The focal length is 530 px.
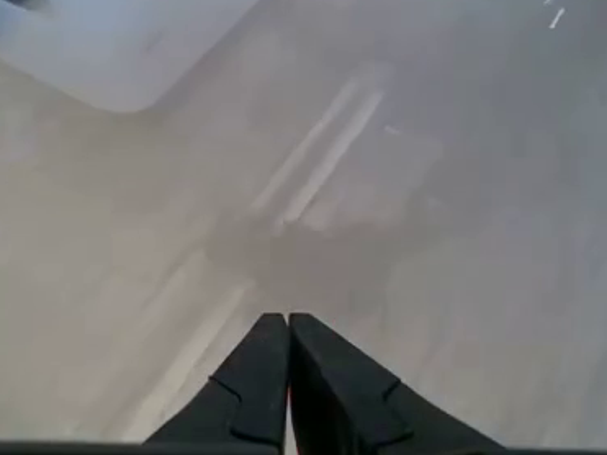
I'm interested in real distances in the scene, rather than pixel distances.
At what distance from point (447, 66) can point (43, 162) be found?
0.25 metres

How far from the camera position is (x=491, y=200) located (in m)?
0.29

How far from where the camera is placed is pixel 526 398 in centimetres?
23.2

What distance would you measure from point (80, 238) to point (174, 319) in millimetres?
62

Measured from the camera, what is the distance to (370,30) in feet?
1.21

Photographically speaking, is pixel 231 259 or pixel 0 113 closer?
pixel 231 259

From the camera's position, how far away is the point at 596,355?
250 millimetres

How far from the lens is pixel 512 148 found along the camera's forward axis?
322 millimetres

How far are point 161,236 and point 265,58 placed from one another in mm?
148

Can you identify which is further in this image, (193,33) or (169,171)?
(193,33)

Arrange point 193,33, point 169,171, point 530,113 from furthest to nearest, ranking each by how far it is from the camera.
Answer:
1. point 530,113
2. point 193,33
3. point 169,171

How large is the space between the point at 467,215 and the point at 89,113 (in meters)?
0.21

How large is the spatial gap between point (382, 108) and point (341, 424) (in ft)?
0.91

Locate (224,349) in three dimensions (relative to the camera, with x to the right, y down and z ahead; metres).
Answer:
(-0.033, 0.051, 0.219)

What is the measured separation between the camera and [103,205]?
0.25m

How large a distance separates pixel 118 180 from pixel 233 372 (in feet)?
0.68

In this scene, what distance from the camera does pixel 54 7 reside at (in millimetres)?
237

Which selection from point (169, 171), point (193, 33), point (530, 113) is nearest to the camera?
point (169, 171)

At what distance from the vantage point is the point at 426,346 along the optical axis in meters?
0.24

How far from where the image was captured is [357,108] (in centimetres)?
32.0

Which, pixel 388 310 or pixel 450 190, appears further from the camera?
pixel 450 190

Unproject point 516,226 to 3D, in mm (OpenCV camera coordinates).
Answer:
(106, 0, 287)

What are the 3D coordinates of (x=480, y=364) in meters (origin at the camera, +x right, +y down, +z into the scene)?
(0.074, 0.059, 0.237)
